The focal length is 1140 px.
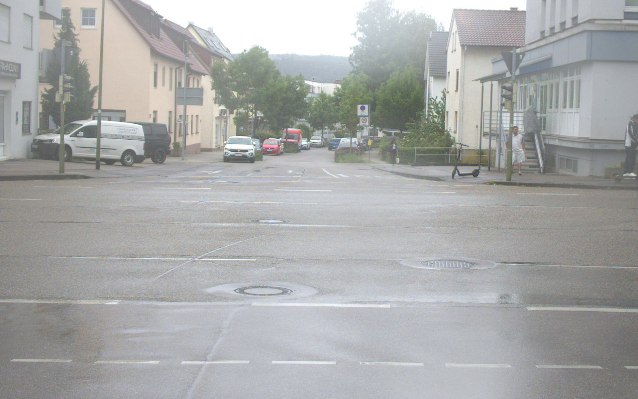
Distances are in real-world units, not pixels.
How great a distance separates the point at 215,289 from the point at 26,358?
14.6 ft

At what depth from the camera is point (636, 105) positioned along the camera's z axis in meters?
37.1

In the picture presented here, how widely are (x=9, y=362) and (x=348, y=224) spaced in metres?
12.1

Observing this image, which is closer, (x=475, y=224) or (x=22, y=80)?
(x=475, y=224)

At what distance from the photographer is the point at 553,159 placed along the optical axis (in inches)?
1700

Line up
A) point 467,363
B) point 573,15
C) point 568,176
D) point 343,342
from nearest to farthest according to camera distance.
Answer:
point 467,363 → point 343,342 → point 568,176 → point 573,15

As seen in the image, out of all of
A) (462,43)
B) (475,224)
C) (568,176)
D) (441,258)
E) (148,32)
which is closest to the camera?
(441,258)

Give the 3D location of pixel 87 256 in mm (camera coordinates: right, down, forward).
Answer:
(-3274, 867, 16229)

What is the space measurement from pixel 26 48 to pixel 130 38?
2215cm

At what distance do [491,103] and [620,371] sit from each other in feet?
217

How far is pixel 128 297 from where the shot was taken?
13.1m

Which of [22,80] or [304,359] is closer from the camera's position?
[304,359]

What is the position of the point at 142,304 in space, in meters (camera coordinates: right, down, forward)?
(-1.92, 1.19, 12.51)

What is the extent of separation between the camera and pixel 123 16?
215 feet

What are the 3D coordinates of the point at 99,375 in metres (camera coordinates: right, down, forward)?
(-1.65, 1.36, 8.68)

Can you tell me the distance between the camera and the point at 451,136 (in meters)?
75.6

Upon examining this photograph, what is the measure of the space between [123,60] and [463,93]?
81.1 feet

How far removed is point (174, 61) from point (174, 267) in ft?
187

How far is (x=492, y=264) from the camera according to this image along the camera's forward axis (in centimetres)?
1610

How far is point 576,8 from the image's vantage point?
42262 mm

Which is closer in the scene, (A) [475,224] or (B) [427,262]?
(B) [427,262]

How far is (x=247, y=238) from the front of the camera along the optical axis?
18478 mm

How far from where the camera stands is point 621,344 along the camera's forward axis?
407 inches
